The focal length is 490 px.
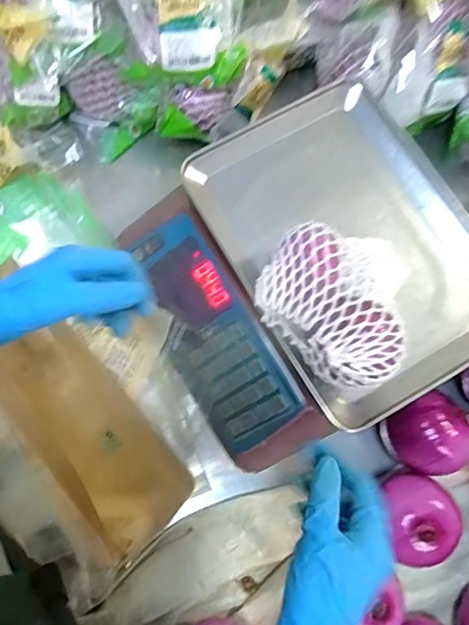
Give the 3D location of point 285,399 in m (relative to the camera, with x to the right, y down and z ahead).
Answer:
(0.051, 0.091, 0.521)

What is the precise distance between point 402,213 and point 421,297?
9.6cm

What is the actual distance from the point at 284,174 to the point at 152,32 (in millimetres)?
216

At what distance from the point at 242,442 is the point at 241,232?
0.231 m

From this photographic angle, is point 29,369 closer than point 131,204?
Yes

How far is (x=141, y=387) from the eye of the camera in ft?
1.873

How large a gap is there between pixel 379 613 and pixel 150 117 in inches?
23.68

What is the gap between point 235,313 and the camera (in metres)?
0.536

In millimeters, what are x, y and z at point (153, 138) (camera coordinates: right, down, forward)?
(-112, -239, 652)

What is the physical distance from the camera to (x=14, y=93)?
56.6 cm

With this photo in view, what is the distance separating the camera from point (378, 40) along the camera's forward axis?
0.611m

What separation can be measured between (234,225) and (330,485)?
0.282 metres

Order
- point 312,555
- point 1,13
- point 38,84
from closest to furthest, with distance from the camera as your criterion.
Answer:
1. point 312,555
2. point 1,13
3. point 38,84

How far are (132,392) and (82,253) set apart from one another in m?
0.247

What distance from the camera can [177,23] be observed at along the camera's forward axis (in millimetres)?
516

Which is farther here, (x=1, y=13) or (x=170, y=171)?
(x=170, y=171)

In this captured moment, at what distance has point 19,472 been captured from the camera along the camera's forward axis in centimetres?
52.3

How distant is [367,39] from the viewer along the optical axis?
0.613 meters

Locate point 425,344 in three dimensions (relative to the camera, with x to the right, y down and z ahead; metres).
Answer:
(0.190, 0.031, 0.519)

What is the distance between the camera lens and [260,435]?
0.536m

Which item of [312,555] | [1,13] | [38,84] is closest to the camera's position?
[312,555]

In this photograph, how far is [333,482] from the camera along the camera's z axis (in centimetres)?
38.5
